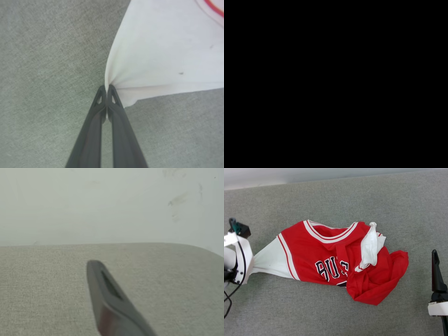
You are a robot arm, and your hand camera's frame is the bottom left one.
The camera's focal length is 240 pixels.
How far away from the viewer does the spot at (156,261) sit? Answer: 16.3in.
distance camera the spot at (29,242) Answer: Estimated at 23.8in.
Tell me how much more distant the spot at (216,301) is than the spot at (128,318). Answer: by 10.4in
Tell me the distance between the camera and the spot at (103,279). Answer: 3.8in.
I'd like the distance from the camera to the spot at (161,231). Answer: Its depth is about 27.3in.
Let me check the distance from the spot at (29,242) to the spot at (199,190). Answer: Somewhere around 17.2in.
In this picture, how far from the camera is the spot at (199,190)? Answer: Close to 26.3in.
